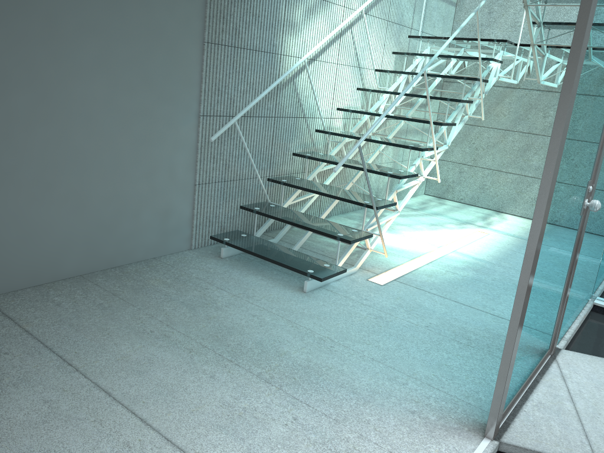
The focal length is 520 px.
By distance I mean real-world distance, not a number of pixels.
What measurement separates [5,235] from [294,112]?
6.54 feet

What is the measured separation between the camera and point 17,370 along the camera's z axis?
1795 mm

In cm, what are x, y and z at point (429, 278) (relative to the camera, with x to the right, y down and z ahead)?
(77, 42, 315)

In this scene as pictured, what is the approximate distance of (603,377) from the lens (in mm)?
2198

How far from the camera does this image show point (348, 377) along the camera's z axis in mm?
1979

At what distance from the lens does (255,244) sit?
306 cm

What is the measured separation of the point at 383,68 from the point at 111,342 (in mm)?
3278

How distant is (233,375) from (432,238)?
8.13 feet

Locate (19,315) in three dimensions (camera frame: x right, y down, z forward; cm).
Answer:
(-117, 44, 217)

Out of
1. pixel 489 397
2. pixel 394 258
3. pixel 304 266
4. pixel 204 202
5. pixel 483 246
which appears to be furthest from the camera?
pixel 483 246

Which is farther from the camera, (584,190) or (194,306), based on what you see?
(194,306)

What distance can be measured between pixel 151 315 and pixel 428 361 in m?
1.21

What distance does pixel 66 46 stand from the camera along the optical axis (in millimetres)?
2310

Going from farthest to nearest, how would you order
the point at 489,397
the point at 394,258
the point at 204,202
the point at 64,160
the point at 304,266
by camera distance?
the point at 394,258
the point at 204,202
the point at 304,266
the point at 64,160
the point at 489,397

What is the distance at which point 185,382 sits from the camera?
6.02 feet

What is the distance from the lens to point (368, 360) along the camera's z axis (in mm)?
2120

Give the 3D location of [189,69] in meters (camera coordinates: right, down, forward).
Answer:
(-0.62, -0.76, 2.86)

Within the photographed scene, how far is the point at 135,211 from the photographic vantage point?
2800mm

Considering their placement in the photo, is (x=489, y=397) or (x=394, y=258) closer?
(x=489, y=397)

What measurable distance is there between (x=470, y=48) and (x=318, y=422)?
13.1 ft

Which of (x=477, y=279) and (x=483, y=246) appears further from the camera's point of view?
(x=483, y=246)

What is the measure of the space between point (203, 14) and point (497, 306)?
2.25 meters

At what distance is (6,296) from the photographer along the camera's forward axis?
231cm
